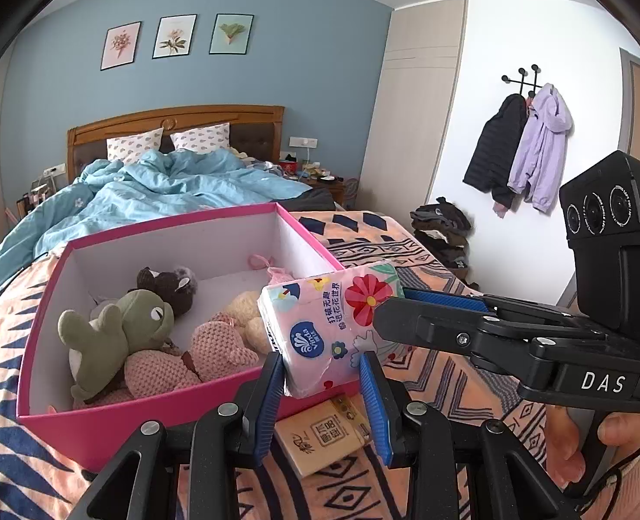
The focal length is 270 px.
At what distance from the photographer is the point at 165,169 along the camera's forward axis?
1.213 m

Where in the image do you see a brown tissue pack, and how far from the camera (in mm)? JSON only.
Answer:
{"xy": [322, 432], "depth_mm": 182}

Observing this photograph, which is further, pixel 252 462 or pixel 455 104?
pixel 455 104

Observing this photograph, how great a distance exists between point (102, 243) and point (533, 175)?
5.108ft

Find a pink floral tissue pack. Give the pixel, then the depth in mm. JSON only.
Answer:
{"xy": [331, 324], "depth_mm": 118}

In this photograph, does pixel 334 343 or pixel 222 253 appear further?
pixel 222 253

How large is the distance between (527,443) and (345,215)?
0.568 meters

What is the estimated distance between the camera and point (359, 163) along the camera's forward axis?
243.4cm

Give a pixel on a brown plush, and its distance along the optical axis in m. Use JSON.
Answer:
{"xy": [171, 285], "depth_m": 0.261}

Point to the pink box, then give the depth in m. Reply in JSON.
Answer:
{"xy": [171, 229], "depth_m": 0.292}

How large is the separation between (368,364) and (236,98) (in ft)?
7.216

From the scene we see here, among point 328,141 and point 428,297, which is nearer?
point 428,297

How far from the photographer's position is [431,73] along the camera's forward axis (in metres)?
1.529

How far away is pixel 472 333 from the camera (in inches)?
3.27

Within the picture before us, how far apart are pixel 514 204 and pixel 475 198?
0.943 feet

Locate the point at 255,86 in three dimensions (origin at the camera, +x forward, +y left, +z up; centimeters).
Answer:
(173.6, 49.9, 137.8)

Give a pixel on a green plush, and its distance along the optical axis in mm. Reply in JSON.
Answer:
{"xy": [119, 333], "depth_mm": 169}

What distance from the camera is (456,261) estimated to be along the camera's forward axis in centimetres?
151.0

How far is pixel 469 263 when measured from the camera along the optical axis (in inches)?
60.78

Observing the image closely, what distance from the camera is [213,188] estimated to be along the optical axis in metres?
1.029

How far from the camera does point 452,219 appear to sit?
1.455 meters

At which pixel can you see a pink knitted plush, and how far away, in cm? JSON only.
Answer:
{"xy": [218, 346], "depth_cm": 19.8}

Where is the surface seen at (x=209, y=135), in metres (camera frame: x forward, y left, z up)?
(1.602, 0.760, 0.887)
